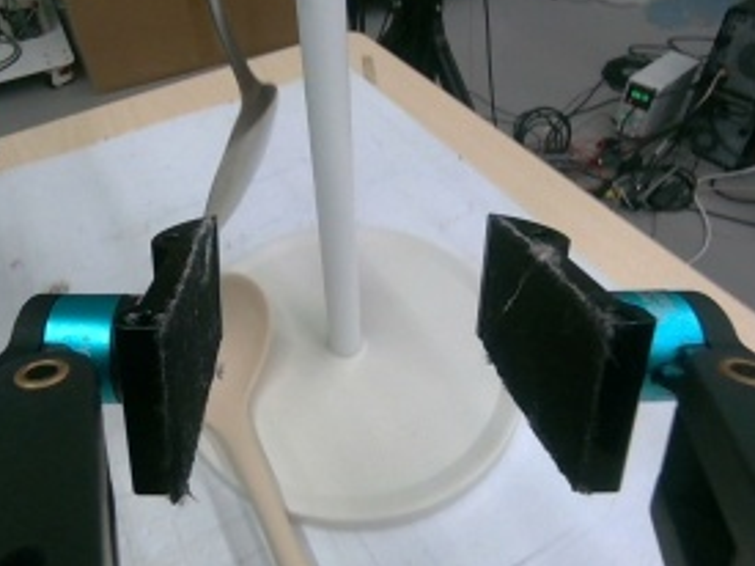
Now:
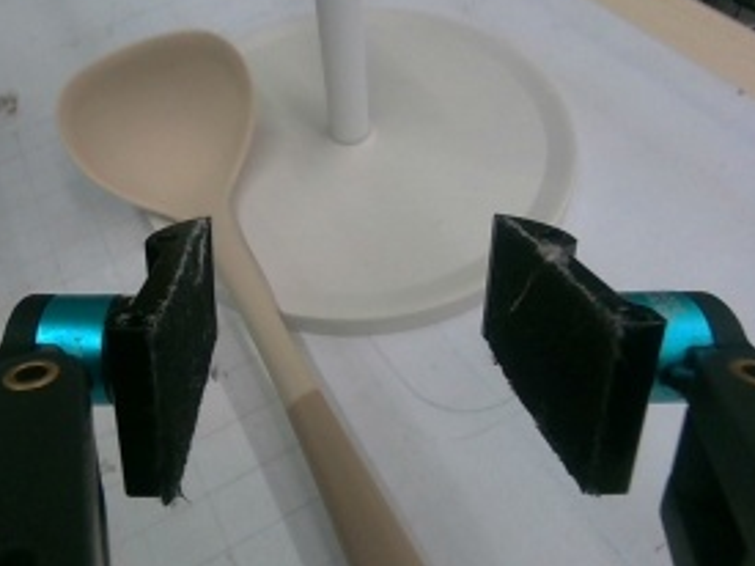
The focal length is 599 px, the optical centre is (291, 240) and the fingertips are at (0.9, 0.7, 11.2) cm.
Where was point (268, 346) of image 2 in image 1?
[275, 537]
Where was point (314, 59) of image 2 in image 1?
[316, 268]
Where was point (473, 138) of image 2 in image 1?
[446, 355]
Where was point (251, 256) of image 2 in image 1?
[263, 457]
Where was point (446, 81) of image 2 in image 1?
[424, 299]
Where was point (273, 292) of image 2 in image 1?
[281, 490]
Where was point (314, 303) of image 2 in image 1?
[314, 504]
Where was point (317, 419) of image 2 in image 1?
out of view
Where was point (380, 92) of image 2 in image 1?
[370, 308]
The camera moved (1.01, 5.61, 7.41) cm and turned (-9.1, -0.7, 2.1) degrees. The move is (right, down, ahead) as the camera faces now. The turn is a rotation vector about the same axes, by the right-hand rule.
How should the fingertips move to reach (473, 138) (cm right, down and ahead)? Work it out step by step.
Match in image 1: (446, 355)
Lens distortion: small
With the camera's turn undone = (446, 355) rotated by (9.1, 0.7, -2.1) degrees = (454, 253)
Parallax in y = 253 - 138 = 115 px
Pixels from centre = 253 - 240 = 13 px
Depth = (focal length * move down - pixels from centre * move ahead) / parallax = (599 * 5.61 - 13 * 7.41) / 115 = (3360.39 - 96.33) / 115 = 3264.06 / 115 = 28.4 cm
Right of the camera = (x - centre x) * depth / focal length = (473 - 291) * 28.4 / 599 = 8.6 cm
Down from the camera = (y - centre y) * depth / focal length = (138 - 240) * 28.4 / 599 = -4.8 cm
From the fingertips = (right, down, depth) - fingertips = (8.6, -4.8, 28.4) - (0.9, 0.7, 11.2) = (7.7, -5.5, 17.2) cm
Between the fingers? no
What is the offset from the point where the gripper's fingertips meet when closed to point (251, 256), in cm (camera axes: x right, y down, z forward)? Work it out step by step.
Match in image 1: (263, 457)
Lens distortion: small
With the camera's turn undone = (263, 457) rotated by (9.1, 0.7, -2.1) degrees = (277, 355)
Parallax in y = 355 - 256 = 99 px
Pixels from centre = 355 - 240 = 115 px
Depth = (focal length * move down - pixels from centre * move ahead) / parallax = (599 * 5.61 - 115 * 7.41) / 99 = (3360.39 - 852.15) / 99 = 2508.24 / 99 = 25.3 cm
Right of the camera = (x - centre x) * depth / focal length = (251 - 291) * 25.3 / 599 = -1.7 cm
Down from the camera = (y - centre y) * depth / focal length = (256 - 240) * 25.3 / 599 = 0.7 cm
From the fingertips = (right, down, depth) - fingertips = (-1.7, 0.7, 25.3) - (0.9, 0.7, 11.2) = (-2.6, 0.0, 14.1) cm
Between the fingers? no
